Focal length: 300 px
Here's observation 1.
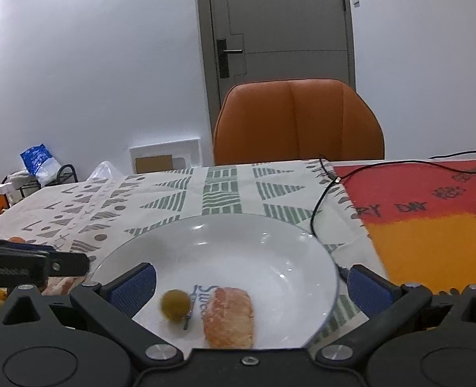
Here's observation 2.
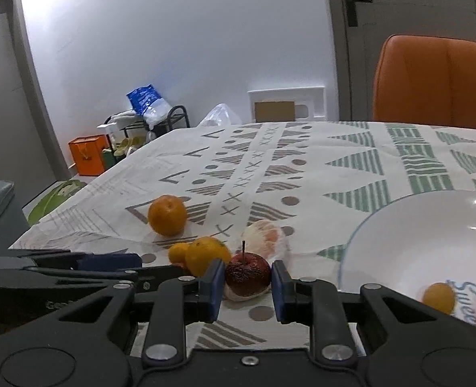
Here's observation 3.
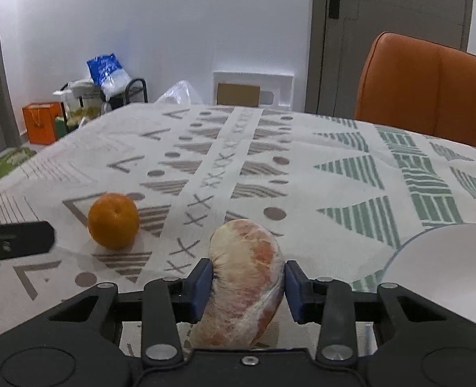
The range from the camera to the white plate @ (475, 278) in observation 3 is 0.161 meters.
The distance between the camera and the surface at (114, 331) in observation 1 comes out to 0.063 meters.
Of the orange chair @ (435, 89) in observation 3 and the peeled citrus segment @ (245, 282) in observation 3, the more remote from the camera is the orange chair.
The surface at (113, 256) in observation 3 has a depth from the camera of 0.213 meters.
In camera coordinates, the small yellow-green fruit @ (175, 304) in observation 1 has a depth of 0.223 meters.
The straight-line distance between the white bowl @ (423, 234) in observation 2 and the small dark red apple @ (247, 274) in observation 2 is 0.172 meters.
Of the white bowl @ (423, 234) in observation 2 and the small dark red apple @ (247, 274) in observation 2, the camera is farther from the white bowl.
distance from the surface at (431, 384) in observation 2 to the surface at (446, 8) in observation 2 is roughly 1.789 meters
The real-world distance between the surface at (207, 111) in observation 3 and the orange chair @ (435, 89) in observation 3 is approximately 0.558 meters.
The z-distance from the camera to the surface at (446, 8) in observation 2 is 1.062 meters.
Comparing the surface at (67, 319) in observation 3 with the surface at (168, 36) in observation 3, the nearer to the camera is the surface at (67, 319) in observation 3.
